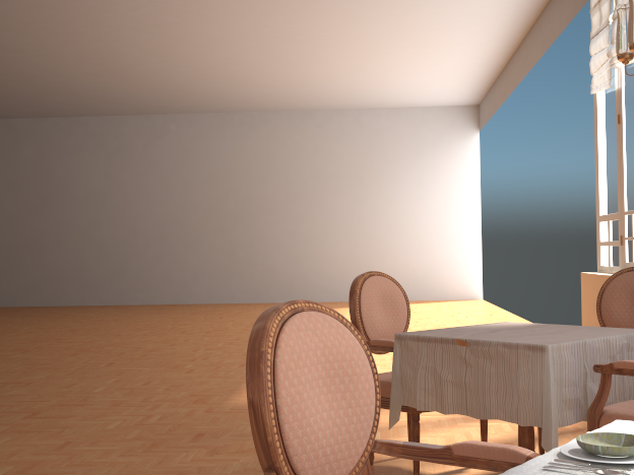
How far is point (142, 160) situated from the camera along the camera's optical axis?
1899 cm

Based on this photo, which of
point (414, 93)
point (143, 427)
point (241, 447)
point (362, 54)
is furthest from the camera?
point (414, 93)

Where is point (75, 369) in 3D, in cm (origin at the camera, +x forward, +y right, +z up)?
(822, -220, -121)

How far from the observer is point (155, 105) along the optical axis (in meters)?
17.8

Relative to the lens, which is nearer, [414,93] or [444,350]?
[444,350]

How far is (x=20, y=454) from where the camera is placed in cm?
472

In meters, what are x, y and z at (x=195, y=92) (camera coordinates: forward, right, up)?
(16.53, -2.22, 2.65)

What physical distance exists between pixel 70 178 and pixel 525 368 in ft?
55.6

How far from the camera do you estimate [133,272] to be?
18956 mm

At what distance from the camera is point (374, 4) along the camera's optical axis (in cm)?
1085

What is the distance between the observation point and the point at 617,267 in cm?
755

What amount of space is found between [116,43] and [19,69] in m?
2.50

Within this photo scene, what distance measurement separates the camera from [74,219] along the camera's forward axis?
19.1 meters

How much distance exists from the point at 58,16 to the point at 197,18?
1.70 meters

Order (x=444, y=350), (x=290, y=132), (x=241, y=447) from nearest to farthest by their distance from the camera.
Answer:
(x=444, y=350), (x=241, y=447), (x=290, y=132)

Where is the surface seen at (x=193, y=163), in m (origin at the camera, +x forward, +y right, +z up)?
(18.90, -2.59, 1.54)

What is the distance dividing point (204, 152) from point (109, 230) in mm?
2608

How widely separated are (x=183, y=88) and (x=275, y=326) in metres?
14.8

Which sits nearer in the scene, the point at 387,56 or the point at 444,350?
the point at 444,350

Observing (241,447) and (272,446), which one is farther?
(241,447)

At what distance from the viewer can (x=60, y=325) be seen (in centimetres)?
1367

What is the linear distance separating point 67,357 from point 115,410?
11.3ft

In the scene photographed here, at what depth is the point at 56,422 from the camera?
5.61 m
